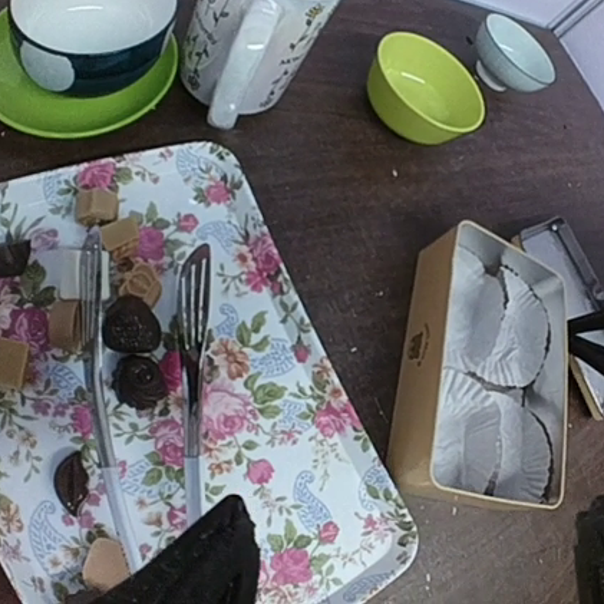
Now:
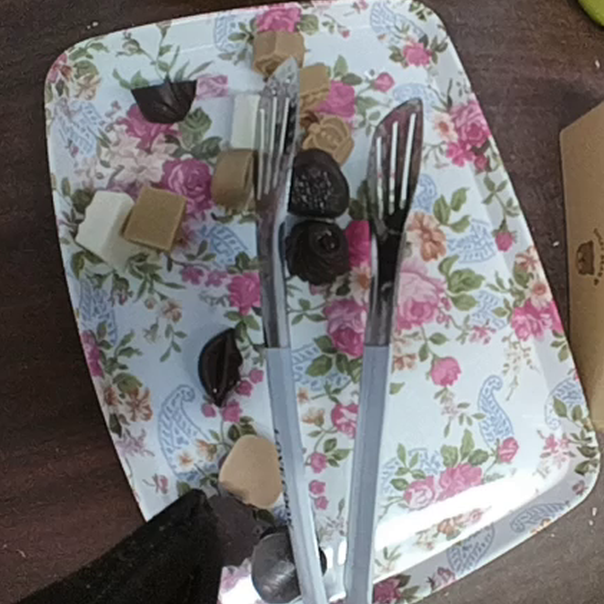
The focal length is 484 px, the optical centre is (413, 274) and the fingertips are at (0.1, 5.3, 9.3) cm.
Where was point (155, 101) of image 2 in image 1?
out of view
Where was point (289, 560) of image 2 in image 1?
out of view
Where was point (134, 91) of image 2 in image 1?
out of view
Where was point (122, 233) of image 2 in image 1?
out of view
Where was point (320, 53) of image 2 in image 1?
[134, 202]
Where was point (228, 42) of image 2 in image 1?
[57, 197]
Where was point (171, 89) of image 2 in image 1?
[9, 251]
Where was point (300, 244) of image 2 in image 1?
[123, 377]
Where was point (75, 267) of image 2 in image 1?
out of view
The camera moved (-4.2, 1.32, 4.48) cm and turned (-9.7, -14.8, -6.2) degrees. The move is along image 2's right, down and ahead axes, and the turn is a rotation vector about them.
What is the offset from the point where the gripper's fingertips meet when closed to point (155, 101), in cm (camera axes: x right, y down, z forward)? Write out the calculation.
Same point in image 1: out of view, so can't triangulate
Estimated depth ≈ 17.8 cm
Right of the camera ≈ -11.0 cm
Down from the camera ≈ -7.4 cm
Offset = (right, down, depth) - fingertips = (-11.0, -7.4, 17.8) - (0.1, 5.3, 9.3) = (-11.1, -12.7, 8.5) cm
Between the fingers? no
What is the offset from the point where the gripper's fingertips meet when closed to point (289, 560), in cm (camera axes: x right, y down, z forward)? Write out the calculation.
Same point in image 1: out of view, so can't triangulate
Estimated depth ≈ 16.2 cm
Right of the camera ≈ -4.8 cm
Down from the camera ≈ 11.2 cm
Offset = (right, down, depth) - fingertips = (-4.8, 11.2, 16.2) - (0.1, 5.3, 9.3) = (-4.9, 5.9, 6.9) cm
Between the fingers? no
